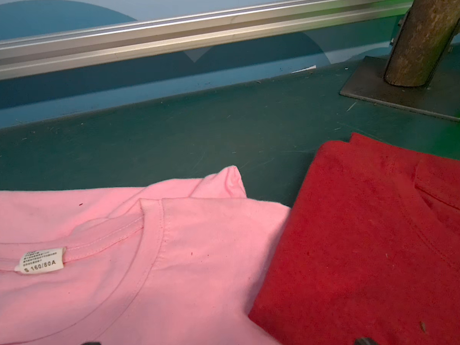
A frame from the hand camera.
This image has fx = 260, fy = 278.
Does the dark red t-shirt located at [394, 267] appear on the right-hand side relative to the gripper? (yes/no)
yes
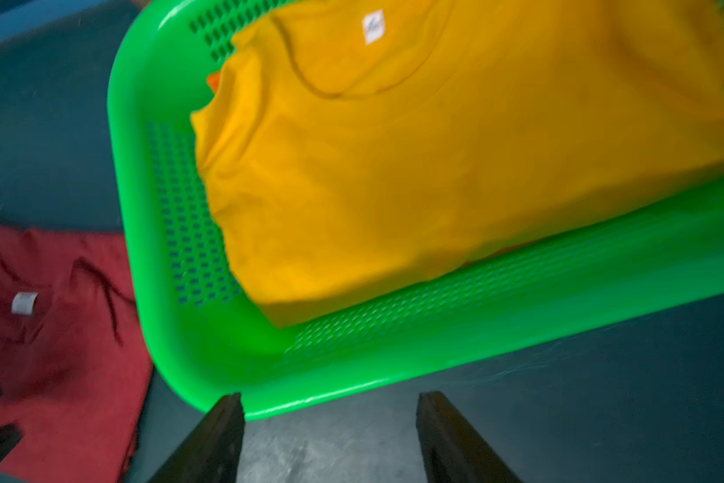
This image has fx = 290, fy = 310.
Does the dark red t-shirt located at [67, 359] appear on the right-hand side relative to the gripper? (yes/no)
no
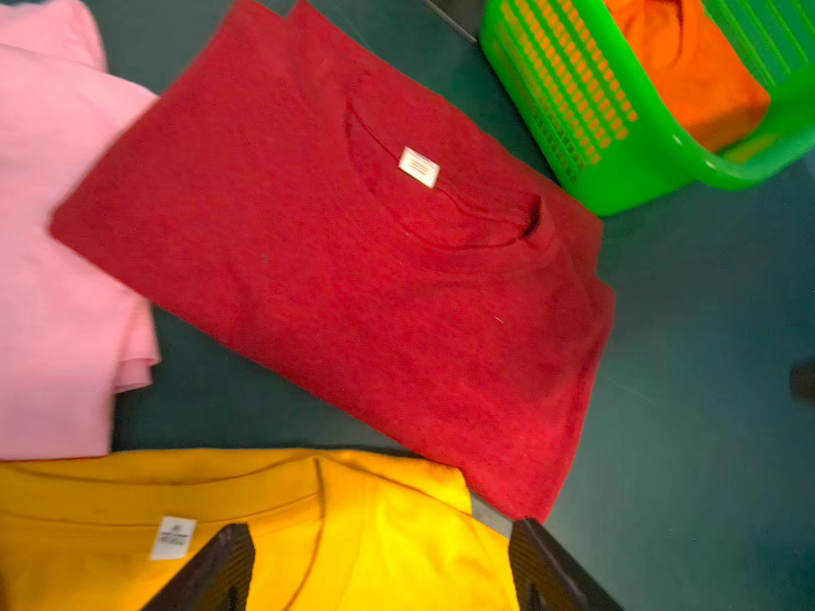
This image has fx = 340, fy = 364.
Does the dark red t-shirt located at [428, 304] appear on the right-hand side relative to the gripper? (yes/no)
yes
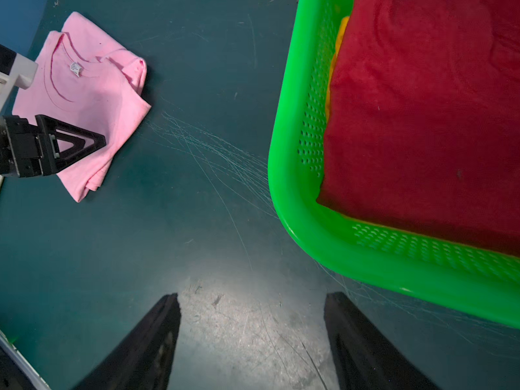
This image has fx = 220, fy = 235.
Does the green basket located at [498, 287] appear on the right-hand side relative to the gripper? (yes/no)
yes
